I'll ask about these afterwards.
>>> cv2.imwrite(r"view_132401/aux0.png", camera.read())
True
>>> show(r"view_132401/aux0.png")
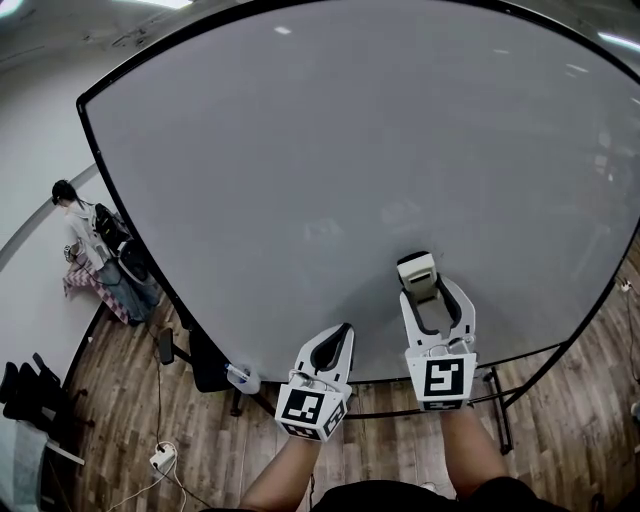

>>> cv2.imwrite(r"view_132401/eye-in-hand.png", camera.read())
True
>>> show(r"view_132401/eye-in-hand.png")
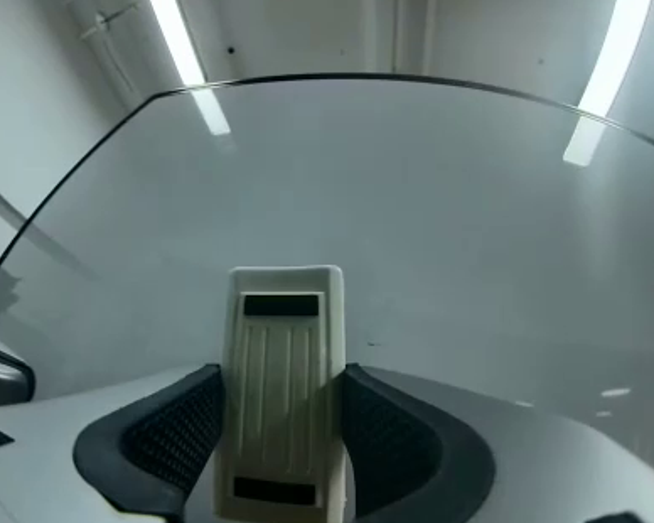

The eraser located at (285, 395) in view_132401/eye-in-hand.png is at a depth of 98 mm.
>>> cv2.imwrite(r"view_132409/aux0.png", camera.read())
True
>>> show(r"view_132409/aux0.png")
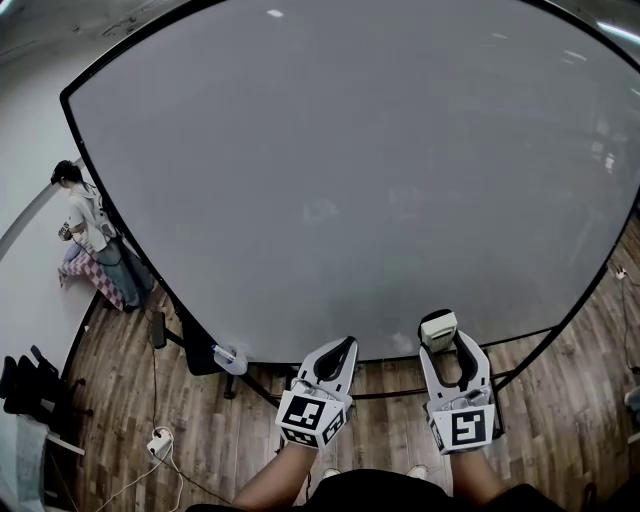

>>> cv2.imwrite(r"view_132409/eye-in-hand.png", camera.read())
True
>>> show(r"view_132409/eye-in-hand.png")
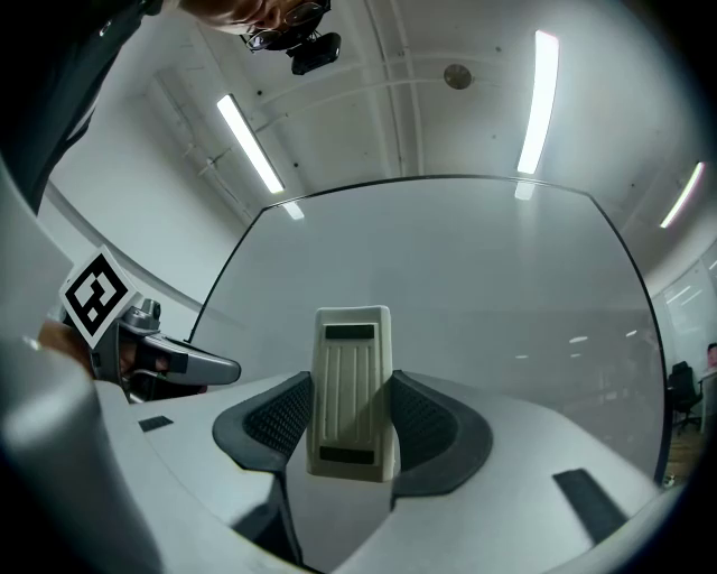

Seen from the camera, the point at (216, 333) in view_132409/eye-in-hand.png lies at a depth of 328 mm.
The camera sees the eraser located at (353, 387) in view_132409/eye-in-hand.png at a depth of 92 mm.
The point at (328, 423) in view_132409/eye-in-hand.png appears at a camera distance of 85 mm.
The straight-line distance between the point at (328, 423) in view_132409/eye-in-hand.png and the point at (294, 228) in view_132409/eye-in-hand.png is 464 mm.
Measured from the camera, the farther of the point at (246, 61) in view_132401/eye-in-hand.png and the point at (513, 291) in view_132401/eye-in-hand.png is the point at (246, 61) in view_132401/eye-in-hand.png.
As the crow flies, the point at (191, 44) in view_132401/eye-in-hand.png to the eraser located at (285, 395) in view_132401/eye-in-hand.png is 2091 mm.
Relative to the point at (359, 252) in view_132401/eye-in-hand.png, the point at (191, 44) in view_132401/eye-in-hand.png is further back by 1042 mm.
